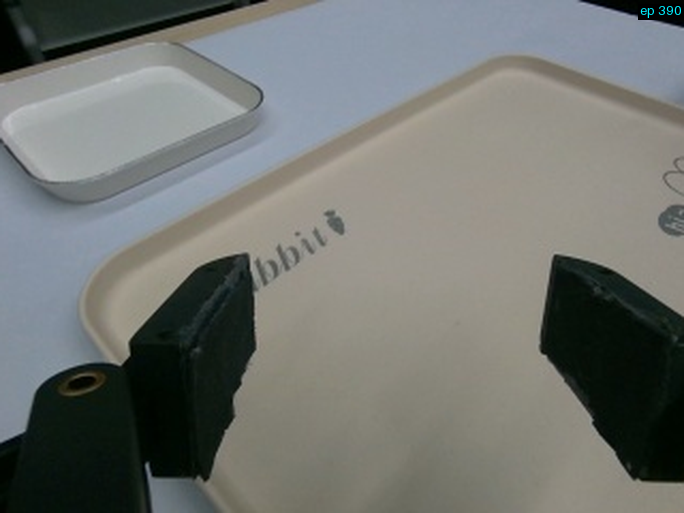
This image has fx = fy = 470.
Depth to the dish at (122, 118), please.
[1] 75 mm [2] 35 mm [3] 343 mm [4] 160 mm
3
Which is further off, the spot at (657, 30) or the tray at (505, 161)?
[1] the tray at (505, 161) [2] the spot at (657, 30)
2
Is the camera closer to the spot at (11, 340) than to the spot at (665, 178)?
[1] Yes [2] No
1
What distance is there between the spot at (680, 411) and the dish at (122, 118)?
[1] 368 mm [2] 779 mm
1
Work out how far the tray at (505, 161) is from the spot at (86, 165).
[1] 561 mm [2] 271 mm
2
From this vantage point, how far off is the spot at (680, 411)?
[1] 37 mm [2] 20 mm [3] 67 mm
3
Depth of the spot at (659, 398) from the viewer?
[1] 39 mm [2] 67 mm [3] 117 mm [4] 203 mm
2
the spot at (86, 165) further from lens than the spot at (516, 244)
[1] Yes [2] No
1
